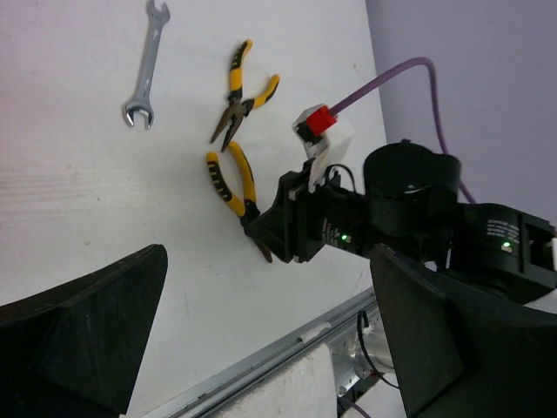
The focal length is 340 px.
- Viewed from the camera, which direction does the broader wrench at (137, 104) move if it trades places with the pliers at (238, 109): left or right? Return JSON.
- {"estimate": "right"}
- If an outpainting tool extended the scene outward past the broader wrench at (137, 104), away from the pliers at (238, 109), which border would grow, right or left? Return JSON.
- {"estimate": "left"}
